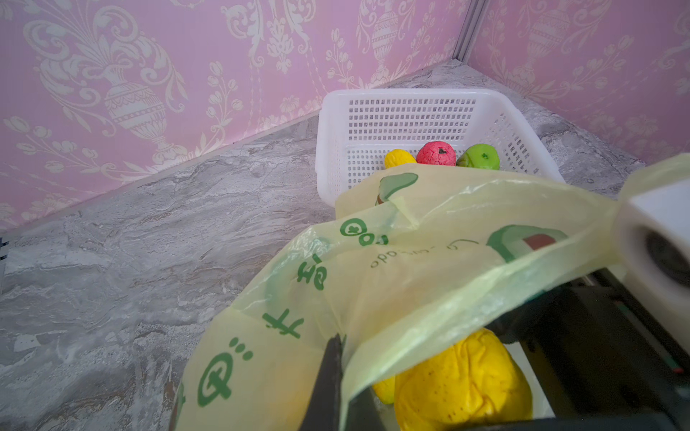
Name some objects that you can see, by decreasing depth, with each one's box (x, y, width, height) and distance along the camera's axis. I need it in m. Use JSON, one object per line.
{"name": "white plastic basket", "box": [316, 89, 248, 117], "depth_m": 0.507}
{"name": "yellow wrinkled fruit", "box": [384, 149, 33, 19], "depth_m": 0.444}
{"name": "red fruit", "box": [416, 141, 40, 25], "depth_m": 0.435}
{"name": "green fruit", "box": [456, 144, 44, 26], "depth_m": 0.412}

